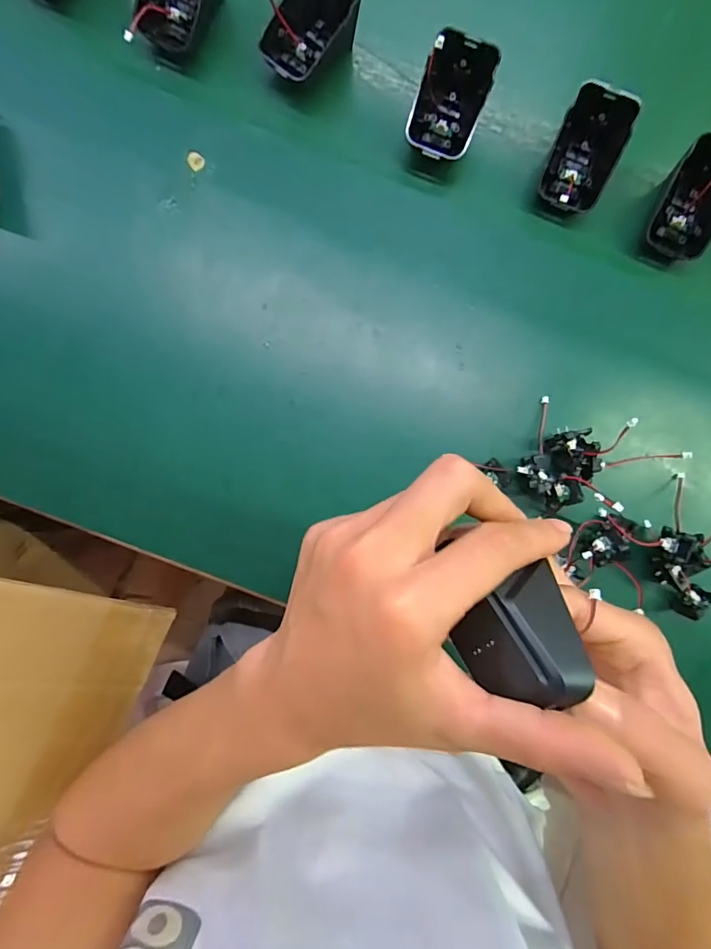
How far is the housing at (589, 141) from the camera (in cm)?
31.0
